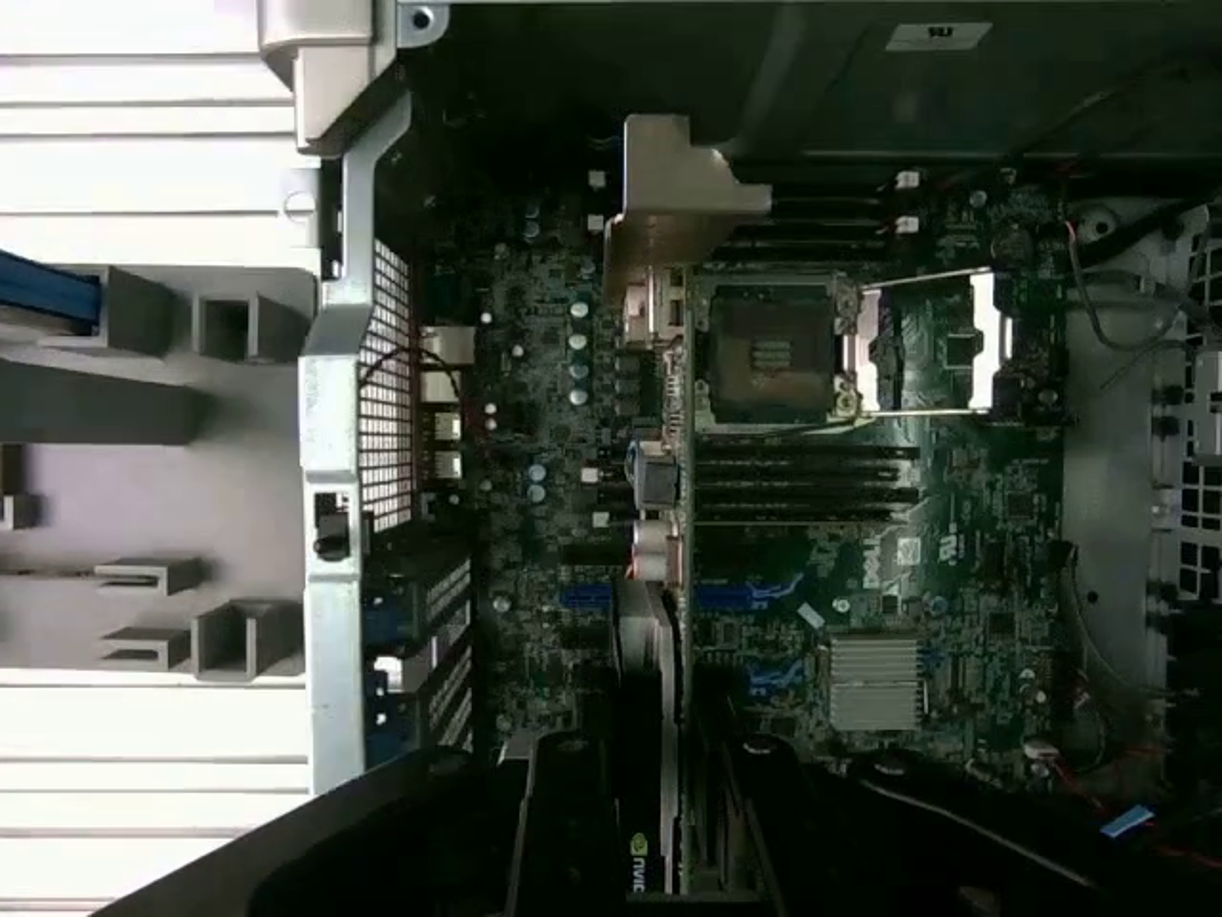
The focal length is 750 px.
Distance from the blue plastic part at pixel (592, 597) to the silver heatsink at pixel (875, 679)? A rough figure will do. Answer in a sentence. A straight line from the silver heatsink at pixel (875, 679) to the blue plastic part at pixel (592, 597) would be 6 in long.
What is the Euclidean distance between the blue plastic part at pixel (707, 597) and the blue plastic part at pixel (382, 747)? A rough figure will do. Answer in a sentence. The Euclidean distance from the blue plastic part at pixel (707, 597) to the blue plastic part at pixel (382, 747) measures 7 in.
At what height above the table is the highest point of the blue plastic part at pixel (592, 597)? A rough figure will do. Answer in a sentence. The top of the blue plastic part at pixel (592, 597) is 1 in above the table.
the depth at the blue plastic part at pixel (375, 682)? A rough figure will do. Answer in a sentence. The camera sees the blue plastic part at pixel (375, 682) at a depth of 10 in.
